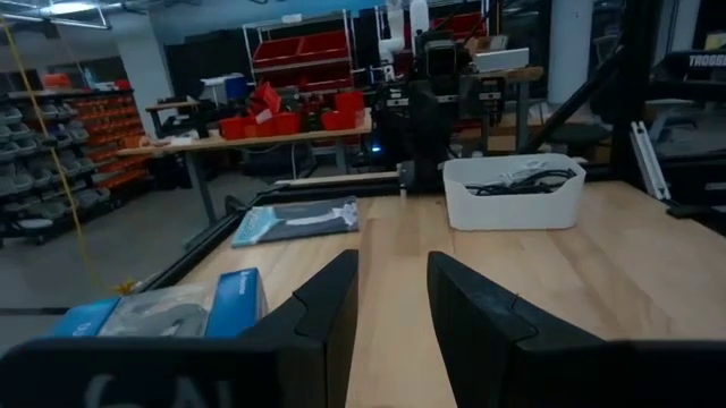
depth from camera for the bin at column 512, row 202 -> about 0.53 meters
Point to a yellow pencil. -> not found
